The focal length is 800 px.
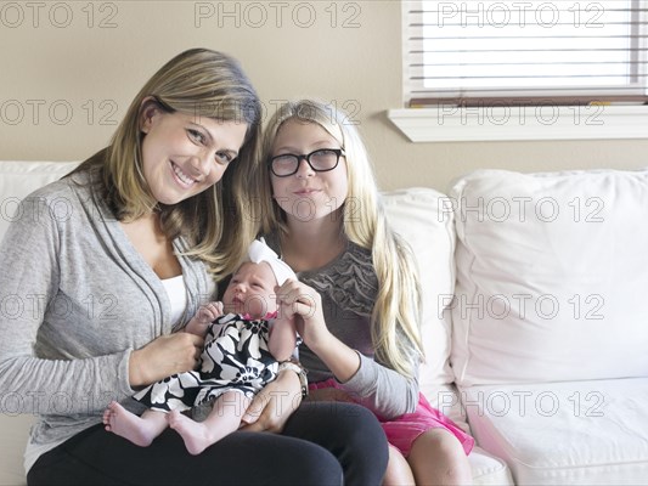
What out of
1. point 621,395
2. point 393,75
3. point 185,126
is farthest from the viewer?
point 393,75

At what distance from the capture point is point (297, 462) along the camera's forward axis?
3.85 feet

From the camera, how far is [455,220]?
6.58 ft

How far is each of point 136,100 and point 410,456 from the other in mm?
818

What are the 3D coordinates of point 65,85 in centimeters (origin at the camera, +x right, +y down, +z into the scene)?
(-71, -43, 217)

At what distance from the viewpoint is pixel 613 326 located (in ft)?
6.35

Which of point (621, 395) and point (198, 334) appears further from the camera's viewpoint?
point (621, 395)

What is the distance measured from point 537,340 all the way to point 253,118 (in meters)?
0.89

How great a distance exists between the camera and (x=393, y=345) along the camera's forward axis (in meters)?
1.54

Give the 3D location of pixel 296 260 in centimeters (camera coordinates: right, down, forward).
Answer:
(-6, 4, 168)

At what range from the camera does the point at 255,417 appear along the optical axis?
133 centimetres

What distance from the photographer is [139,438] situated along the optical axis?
124 centimetres

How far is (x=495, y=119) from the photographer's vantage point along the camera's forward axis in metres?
2.27

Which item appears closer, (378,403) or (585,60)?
(378,403)

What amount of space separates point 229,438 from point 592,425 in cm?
82

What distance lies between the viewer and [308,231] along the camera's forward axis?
168 centimetres

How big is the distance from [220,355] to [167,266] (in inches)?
9.4

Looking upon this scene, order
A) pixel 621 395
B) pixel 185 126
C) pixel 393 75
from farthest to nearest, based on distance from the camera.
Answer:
pixel 393 75, pixel 621 395, pixel 185 126

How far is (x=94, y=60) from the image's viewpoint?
7.10ft

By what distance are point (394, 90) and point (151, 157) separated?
0.97 metres

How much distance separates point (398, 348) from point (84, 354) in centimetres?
59

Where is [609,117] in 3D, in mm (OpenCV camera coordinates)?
(824, -363, 2312)

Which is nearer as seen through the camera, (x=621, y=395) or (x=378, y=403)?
(x=378, y=403)
